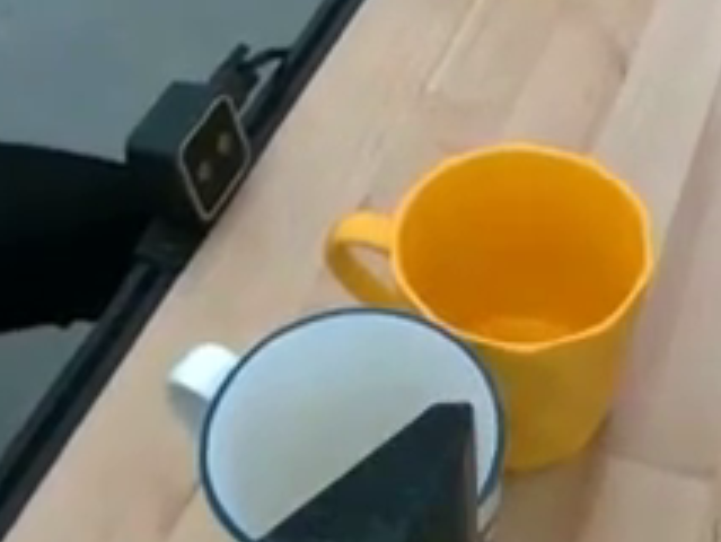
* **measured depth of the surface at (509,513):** 411 millimeters
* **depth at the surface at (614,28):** 573 millimeters
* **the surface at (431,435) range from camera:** 98 millimeters
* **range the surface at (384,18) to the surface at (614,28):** 123 millimeters
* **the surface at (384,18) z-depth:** 592 millimeters
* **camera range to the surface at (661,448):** 418 millimeters
